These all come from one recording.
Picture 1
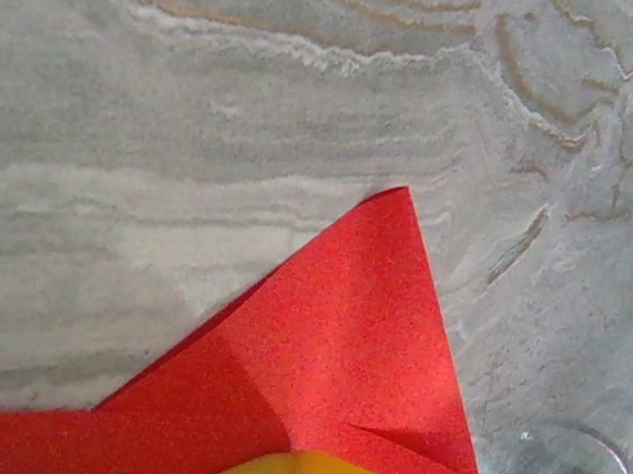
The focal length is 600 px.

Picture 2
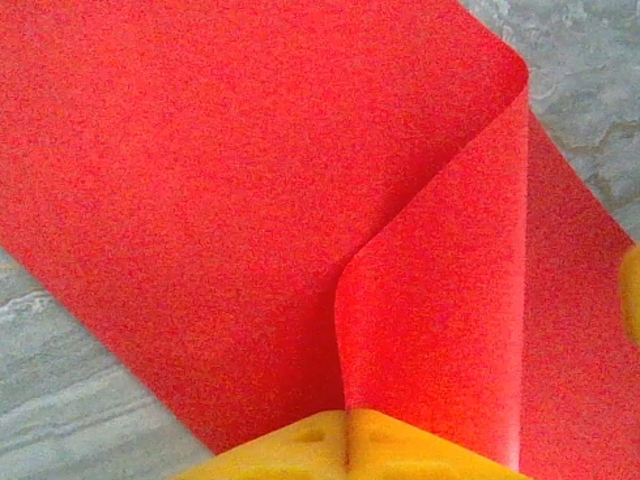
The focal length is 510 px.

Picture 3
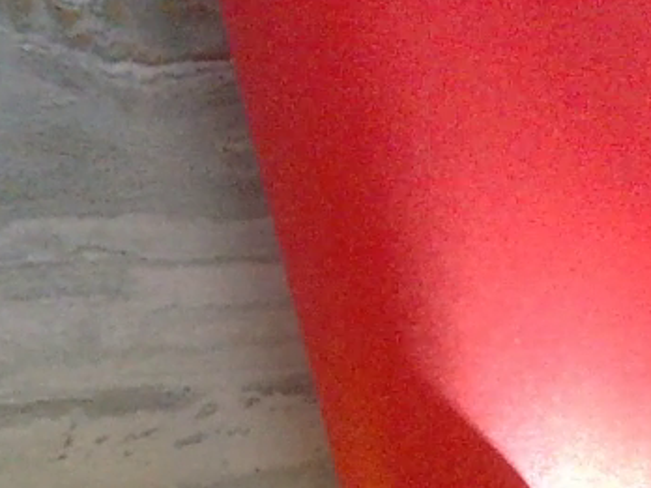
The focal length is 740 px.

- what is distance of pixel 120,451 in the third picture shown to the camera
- roughly 8.2 cm
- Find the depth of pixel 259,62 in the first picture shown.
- roughly 6.6 cm
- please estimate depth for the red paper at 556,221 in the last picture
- roughly 8.9 cm
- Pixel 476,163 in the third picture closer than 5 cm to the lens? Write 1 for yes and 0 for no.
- 0
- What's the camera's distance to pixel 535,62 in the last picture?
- roughly 8.3 cm
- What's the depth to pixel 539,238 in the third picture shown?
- roughly 8.8 cm
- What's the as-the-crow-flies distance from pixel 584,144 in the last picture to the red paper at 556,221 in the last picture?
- roughly 1.0 cm
